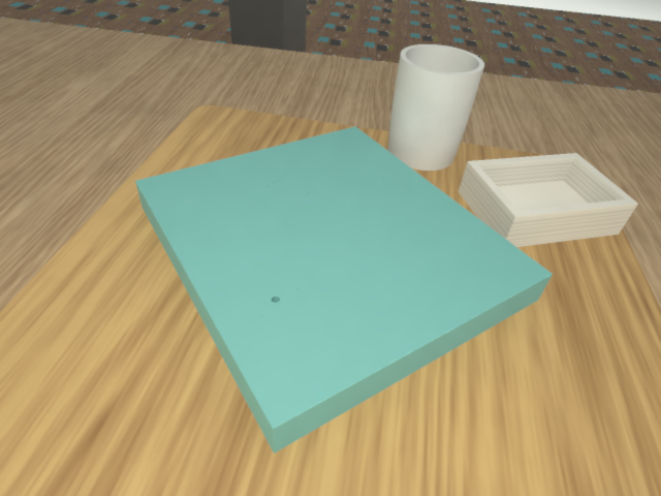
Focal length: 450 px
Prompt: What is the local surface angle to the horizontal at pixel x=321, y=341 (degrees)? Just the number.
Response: 0

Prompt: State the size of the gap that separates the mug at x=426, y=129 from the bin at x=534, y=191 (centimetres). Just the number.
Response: 3.4

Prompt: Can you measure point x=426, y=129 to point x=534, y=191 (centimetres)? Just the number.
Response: 10.8

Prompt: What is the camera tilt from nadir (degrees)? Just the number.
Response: 48

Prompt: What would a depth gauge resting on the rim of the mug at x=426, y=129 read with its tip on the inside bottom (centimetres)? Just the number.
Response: 8.5

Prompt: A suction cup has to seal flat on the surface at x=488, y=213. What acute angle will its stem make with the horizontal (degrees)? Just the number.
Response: 0

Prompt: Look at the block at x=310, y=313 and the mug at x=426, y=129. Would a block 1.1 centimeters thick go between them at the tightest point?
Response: yes

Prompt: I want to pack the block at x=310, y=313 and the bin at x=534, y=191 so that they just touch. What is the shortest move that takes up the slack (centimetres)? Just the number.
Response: 1.8

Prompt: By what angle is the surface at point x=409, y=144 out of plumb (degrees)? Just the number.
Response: 3

